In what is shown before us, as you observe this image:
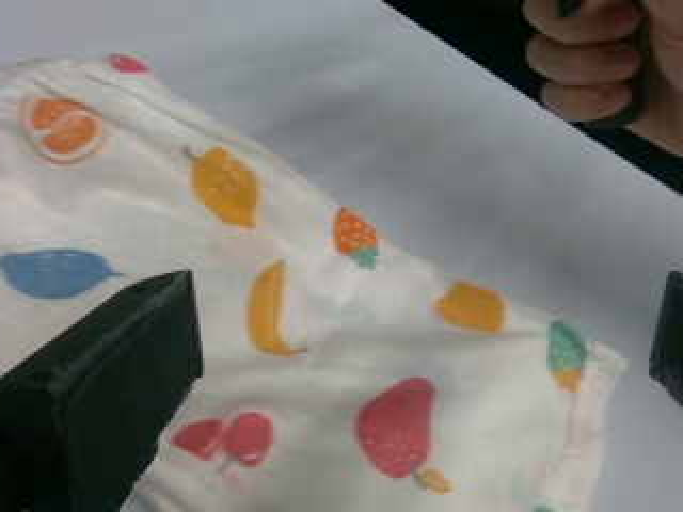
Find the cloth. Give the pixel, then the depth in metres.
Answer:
(306, 321), 0.184 metres

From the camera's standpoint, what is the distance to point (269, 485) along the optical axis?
0.461 feet

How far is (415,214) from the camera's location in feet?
0.79

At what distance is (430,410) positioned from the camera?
173 mm

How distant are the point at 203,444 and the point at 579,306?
0.19m

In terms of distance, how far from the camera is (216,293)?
0.18 meters

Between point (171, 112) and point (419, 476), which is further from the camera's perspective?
point (171, 112)

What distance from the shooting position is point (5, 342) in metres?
0.14

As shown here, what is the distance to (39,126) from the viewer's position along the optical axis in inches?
6.44

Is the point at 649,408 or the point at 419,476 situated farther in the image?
the point at 649,408

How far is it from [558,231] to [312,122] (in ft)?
0.52

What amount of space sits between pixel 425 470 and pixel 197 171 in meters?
0.14

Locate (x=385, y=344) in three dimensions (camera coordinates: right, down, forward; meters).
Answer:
(0.018, 0.036, 0.187)

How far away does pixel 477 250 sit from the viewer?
23.7cm

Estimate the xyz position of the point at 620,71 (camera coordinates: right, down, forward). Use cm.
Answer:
(11.1, -7.4, 17.4)

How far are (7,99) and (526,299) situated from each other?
0.737ft

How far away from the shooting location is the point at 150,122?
18.3 cm

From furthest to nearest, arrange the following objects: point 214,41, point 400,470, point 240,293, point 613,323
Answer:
point 214,41 > point 613,323 > point 240,293 > point 400,470
